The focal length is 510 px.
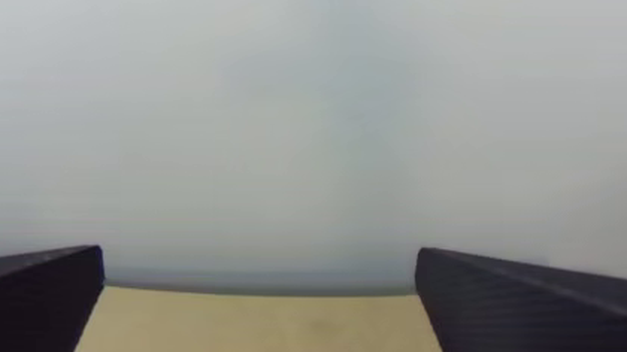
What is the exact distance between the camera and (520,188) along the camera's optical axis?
559 millimetres

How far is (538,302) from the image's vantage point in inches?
2.75

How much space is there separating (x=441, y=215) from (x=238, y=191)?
233 mm

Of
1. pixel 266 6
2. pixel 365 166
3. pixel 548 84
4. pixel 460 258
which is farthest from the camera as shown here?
pixel 365 166

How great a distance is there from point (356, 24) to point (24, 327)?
0.39m

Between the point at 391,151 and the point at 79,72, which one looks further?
the point at 391,151

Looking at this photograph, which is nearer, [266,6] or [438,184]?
[266,6]

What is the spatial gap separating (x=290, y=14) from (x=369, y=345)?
35.5cm

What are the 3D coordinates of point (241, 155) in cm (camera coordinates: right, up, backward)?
(-7.3, 2.0, -51.2)

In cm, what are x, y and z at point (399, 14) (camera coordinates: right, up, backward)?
(7.3, 13.3, -40.9)

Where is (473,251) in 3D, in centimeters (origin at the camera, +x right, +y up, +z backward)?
(20.6, -9.8, -63.1)

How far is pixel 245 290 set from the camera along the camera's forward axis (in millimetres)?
669

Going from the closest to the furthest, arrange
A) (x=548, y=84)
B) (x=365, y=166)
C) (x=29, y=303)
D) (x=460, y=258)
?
(x=29, y=303)
(x=460, y=258)
(x=548, y=84)
(x=365, y=166)

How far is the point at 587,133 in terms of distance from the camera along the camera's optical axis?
507 mm

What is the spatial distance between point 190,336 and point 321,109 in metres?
0.29

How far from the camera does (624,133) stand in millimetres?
509

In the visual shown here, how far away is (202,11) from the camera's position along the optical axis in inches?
15.84

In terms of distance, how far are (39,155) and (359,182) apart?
352 mm

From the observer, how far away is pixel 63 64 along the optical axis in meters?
0.43

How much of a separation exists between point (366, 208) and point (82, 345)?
36.5 cm

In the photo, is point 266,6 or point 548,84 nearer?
point 266,6

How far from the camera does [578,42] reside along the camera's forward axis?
0.43 meters

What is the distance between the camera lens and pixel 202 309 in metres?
0.57
